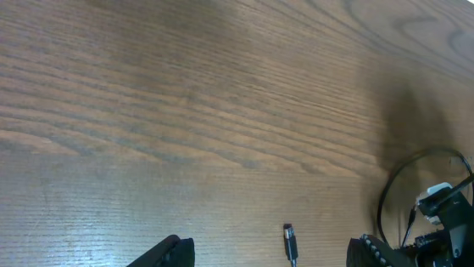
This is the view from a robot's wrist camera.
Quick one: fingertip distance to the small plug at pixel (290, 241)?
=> approximately 26.1cm
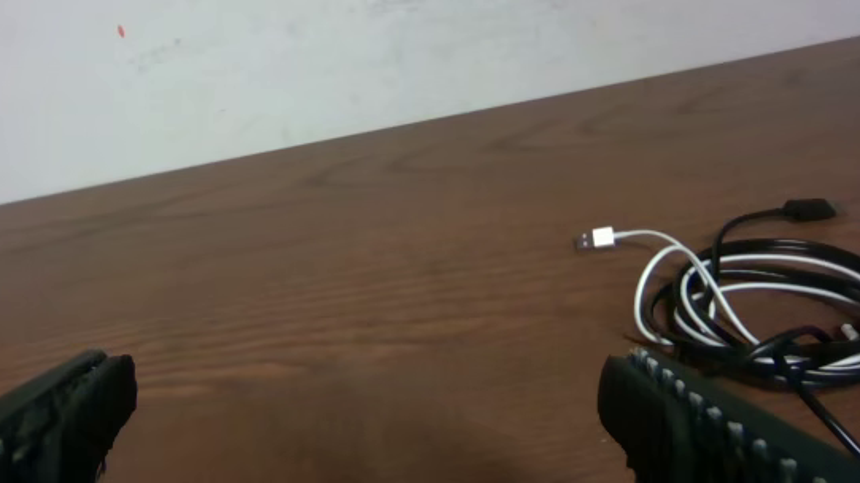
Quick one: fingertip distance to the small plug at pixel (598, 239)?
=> approximately 32.4cm
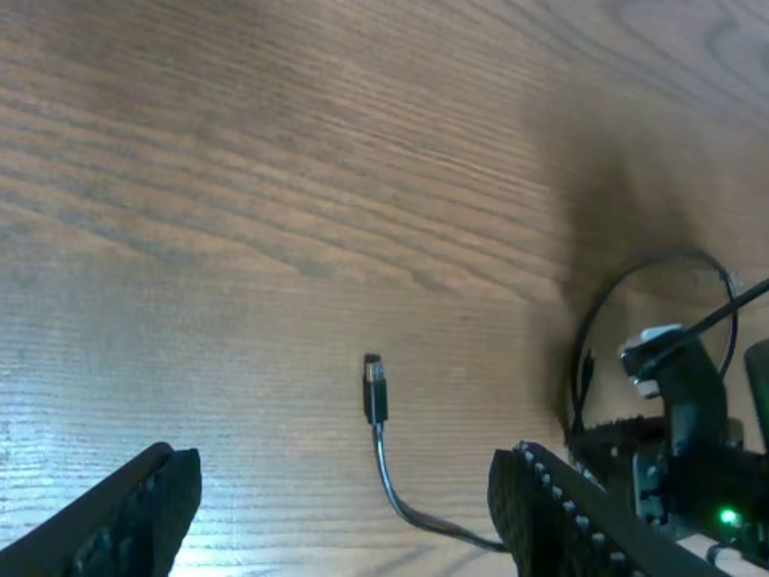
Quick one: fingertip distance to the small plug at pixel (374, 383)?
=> approximately 24.2cm
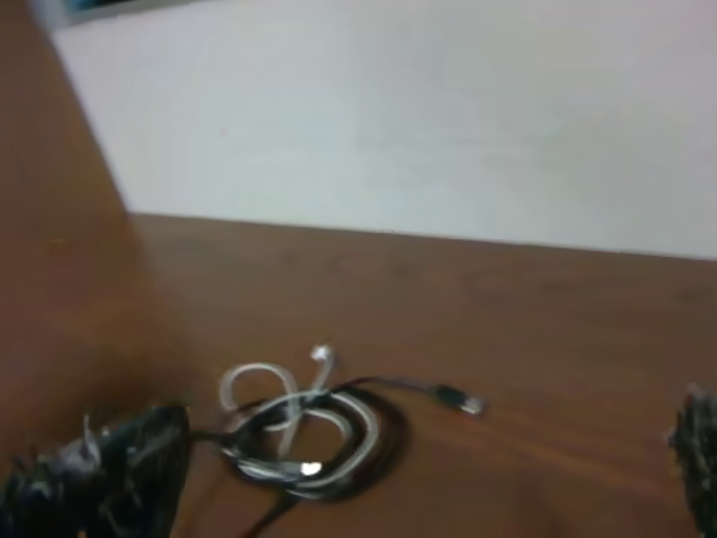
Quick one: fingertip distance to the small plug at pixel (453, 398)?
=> approximately 32.0cm
